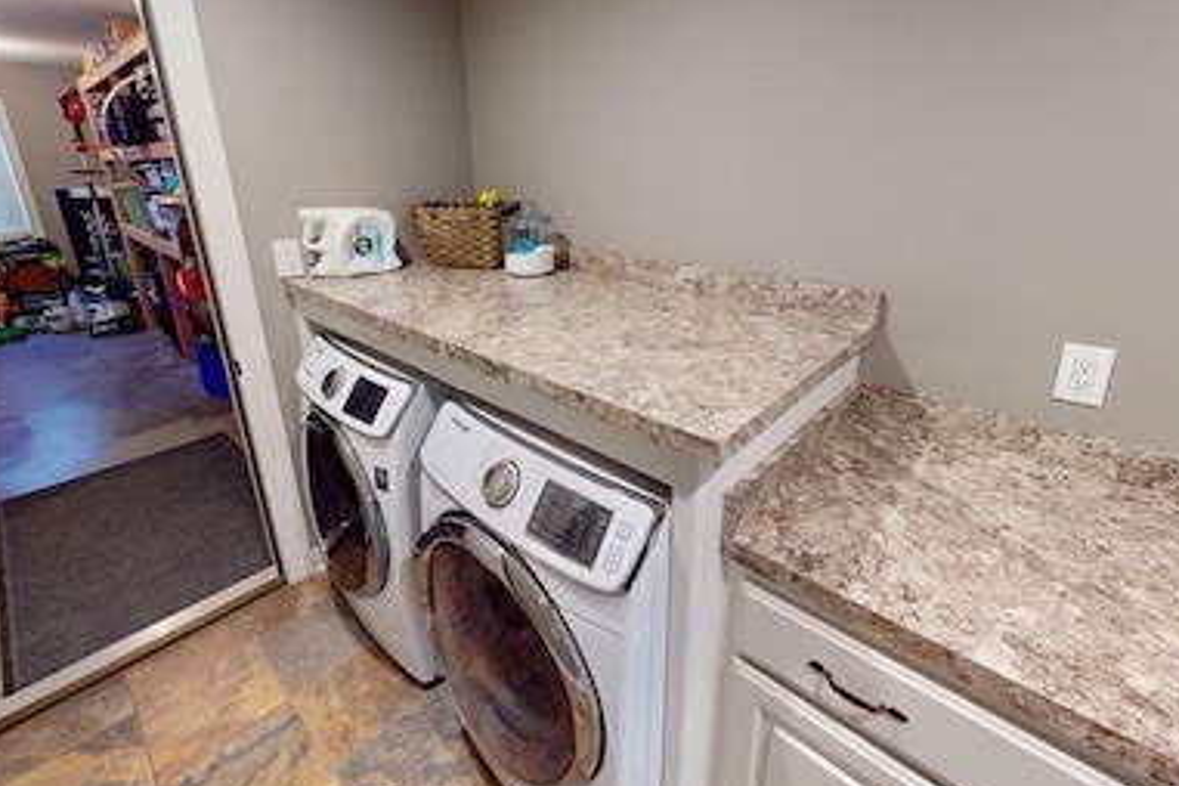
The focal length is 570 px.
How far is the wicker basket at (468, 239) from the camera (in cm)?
182.8
